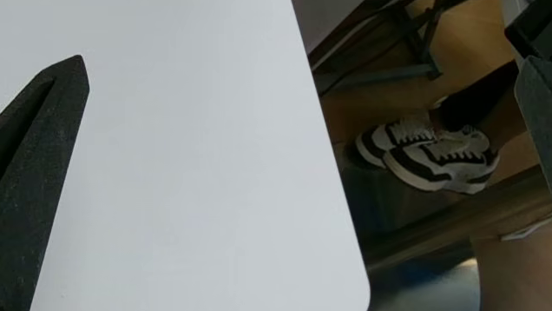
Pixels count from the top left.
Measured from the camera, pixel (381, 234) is 138.8 centimeters away.
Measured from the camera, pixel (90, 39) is 38.8 centimeters away.
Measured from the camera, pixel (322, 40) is 111.7 centimeters away.
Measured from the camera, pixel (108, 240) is 34.2 centimeters away.
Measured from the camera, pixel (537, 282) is 170.9 centimeters away.
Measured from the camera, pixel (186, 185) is 38.3 centimeters away.
